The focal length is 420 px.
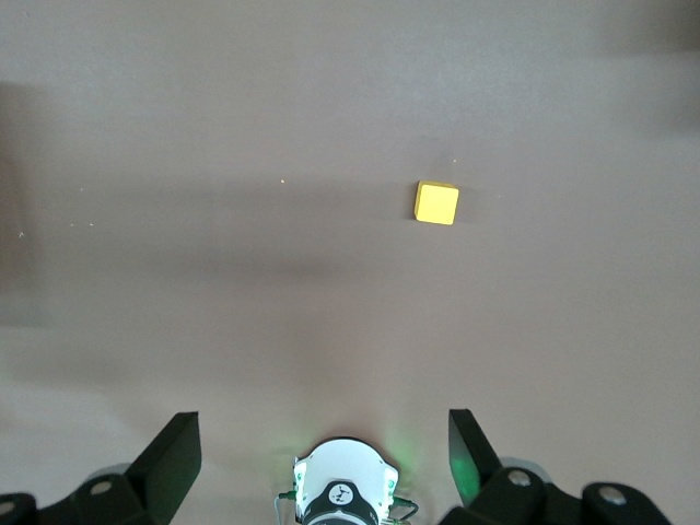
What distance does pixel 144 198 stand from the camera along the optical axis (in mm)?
638

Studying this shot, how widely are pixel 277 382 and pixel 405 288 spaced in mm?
277

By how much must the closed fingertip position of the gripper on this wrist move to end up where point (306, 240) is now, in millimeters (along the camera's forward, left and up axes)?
(477, 58, 96)

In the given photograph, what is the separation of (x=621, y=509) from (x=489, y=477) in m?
0.031

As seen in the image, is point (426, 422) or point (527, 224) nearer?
point (527, 224)

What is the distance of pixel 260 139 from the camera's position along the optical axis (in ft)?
1.960

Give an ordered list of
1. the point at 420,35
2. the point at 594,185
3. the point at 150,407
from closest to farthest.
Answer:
the point at 420,35 → the point at 594,185 → the point at 150,407

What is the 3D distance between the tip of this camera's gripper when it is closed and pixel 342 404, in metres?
0.594

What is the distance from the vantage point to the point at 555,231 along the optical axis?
0.607 metres

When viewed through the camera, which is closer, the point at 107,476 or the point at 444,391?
the point at 107,476

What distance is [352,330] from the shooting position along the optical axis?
68.3 cm

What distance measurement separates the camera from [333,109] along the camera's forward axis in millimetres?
578

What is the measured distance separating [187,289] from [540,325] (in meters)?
0.562

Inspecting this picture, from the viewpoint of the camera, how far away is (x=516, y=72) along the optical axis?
1.791 ft

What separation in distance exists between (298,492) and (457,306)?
0.419 m

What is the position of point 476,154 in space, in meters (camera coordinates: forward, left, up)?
(0.582, -0.170, 0.151)

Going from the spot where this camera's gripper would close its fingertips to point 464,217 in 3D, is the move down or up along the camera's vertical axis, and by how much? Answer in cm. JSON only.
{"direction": "up", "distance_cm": 12.8}

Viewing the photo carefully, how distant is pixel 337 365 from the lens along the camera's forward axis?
70.5 centimetres

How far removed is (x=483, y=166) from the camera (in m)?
0.587

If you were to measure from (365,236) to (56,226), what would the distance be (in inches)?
19.30

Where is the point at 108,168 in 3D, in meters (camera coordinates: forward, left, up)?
(0.627, 0.364, 0.142)

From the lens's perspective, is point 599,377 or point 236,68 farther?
point 599,377

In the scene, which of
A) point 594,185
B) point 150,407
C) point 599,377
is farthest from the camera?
point 150,407

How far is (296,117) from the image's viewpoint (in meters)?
0.585

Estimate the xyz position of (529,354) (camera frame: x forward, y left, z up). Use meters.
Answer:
(0.672, -0.283, -0.145)

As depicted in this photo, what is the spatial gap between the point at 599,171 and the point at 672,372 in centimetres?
35.4

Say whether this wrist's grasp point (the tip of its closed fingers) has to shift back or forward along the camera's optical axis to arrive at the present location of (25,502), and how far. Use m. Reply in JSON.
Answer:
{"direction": "back", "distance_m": 0.066}
